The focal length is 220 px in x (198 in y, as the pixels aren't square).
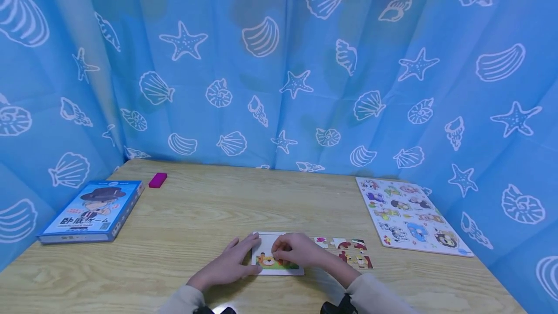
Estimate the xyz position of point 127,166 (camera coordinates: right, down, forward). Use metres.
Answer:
(-0.480, 0.033, 0.707)

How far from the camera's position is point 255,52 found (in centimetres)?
54.5

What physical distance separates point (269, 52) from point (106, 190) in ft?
1.85

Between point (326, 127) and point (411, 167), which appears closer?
point (326, 127)

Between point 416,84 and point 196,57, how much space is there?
0.60 meters

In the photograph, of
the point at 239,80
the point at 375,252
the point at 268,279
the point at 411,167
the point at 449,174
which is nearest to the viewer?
the point at 268,279

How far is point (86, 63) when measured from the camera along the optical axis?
56.5 cm

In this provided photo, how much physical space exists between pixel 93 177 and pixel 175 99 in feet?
1.03

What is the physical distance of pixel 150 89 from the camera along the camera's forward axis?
58.2cm

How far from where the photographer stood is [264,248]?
0.48 meters

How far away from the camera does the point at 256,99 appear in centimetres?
61.8

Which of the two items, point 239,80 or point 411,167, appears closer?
point 239,80

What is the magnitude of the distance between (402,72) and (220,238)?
673mm

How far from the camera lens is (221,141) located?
698 mm

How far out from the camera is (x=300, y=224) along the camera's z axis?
56.5 cm

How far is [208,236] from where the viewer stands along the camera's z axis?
501mm

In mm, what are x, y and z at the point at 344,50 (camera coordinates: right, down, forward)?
(178, -298, 545)

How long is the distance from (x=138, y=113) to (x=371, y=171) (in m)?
0.80

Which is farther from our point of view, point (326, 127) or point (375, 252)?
point (326, 127)

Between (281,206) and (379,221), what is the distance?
27.2cm

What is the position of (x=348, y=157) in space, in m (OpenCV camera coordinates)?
(0.253, 0.000, 0.740)

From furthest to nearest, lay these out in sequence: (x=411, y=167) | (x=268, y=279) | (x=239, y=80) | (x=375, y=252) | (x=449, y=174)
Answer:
(x=411, y=167)
(x=449, y=174)
(x=239, y=80)
(x=375, y=252)
(x=268, y=279)

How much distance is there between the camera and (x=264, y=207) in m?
0.60
